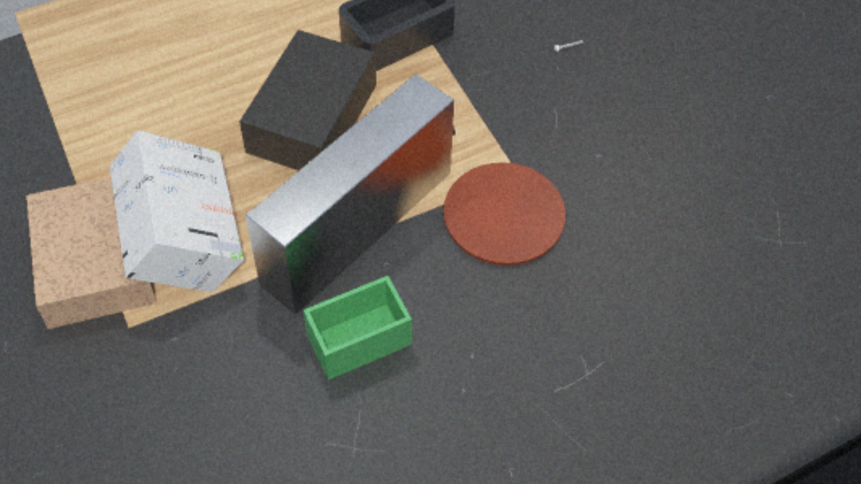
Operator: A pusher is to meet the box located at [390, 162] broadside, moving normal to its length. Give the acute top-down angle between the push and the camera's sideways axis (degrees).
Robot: 40
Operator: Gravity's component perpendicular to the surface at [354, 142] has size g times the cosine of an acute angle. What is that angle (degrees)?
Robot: 0
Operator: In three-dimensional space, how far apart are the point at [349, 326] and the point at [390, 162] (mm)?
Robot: 132
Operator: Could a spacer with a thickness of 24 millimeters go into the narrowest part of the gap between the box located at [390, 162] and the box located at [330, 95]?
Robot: yes
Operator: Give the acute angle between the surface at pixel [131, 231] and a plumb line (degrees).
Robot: 39
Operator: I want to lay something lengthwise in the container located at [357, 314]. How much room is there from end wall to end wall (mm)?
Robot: 63
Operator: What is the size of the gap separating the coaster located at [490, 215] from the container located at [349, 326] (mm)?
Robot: 76
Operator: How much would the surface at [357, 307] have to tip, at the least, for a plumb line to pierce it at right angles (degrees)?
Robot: 89
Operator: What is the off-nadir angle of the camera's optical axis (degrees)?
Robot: 33
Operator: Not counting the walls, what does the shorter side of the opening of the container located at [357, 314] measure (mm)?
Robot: 35
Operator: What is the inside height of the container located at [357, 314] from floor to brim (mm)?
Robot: 36
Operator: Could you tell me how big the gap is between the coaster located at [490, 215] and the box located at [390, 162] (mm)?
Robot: 9
